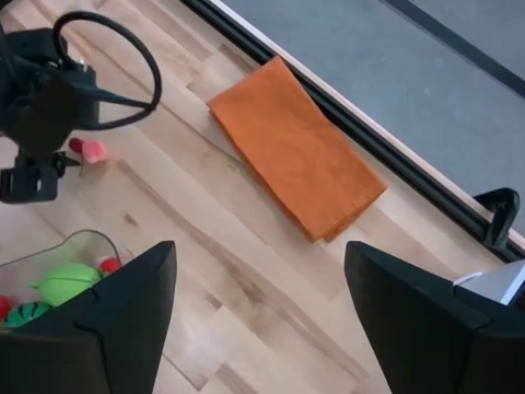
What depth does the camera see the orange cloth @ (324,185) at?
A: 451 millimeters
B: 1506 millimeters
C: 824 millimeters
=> A
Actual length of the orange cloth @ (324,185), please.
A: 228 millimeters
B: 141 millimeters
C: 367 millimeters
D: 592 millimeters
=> A
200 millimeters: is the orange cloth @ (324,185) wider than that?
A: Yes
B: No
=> B
